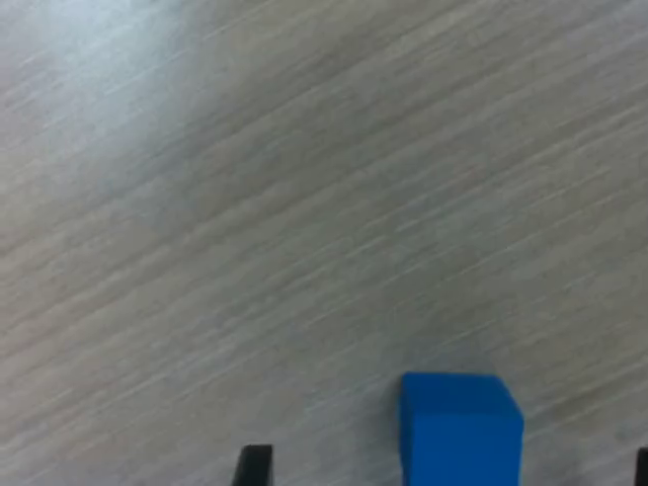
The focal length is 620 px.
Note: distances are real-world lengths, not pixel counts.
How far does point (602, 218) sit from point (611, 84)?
1.31 inches

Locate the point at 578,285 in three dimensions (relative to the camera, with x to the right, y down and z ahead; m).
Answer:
(0.067, 0.011, 0.164)

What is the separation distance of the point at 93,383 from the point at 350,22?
0.393ft

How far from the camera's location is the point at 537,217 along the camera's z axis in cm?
16.1

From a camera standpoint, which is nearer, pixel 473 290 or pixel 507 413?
pixel 507 413

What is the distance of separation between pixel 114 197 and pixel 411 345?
0.292 feet

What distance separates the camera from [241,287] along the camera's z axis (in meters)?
0.168

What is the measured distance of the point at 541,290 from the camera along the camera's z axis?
16.4 cm

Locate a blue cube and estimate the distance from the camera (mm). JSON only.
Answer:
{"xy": [461, 427], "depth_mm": 144}

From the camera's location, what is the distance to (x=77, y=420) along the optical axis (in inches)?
6.96

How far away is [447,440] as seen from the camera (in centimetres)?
14.5

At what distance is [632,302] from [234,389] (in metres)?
0.109

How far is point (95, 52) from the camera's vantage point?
16.0 centimetres

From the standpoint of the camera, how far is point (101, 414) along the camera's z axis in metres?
0.176

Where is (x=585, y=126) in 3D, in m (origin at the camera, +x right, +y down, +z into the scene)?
(0.066, -0.030, 0.157)

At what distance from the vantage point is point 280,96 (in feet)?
0.523
